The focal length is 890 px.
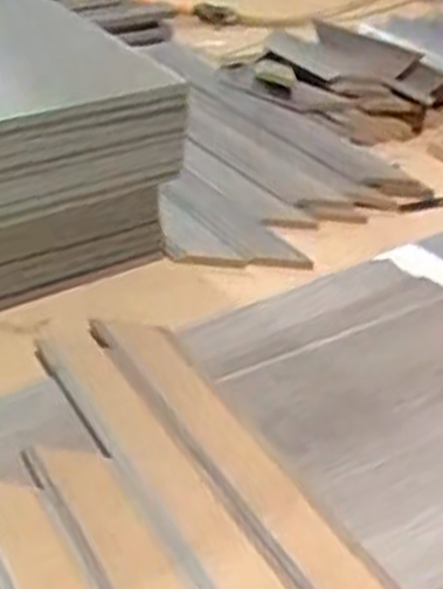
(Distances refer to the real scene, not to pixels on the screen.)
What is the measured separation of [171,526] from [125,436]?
84 millimetres

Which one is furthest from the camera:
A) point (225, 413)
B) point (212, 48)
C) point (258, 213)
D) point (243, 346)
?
point (212, 48)

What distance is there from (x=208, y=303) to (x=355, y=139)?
0.34 m

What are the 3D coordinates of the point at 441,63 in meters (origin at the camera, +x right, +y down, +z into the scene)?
(0.256, -0.269, 1.018)

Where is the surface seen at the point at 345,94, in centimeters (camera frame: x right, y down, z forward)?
(14.2, -22.9, 100.8)

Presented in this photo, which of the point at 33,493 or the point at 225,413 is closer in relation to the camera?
the point at 33,493

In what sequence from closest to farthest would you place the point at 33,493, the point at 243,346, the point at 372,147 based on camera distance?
1. the point at 33,493
2. the point at 243,346
3. the point at 372,147

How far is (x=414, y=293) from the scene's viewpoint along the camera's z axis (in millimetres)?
704

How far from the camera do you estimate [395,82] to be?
3.322ft

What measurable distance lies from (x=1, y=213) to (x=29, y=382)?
0.12 meters

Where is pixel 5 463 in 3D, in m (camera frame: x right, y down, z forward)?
(-0.134, 0.106, 0.568)

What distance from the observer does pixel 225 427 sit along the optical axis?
57.7 centimetres

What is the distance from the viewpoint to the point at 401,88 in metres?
1.01

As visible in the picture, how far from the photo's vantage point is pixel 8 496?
538 millimetres

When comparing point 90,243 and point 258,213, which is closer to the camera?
point 90,243

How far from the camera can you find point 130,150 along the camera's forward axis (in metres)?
0.68

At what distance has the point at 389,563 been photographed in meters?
0.47

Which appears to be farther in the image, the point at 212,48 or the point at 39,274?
the point at 212,48

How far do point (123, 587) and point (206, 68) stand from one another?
890 millimetres

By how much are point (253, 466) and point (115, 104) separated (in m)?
0.28

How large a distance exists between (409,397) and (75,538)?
0.778 ft

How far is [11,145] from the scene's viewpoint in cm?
62.4

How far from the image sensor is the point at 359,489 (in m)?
0.52
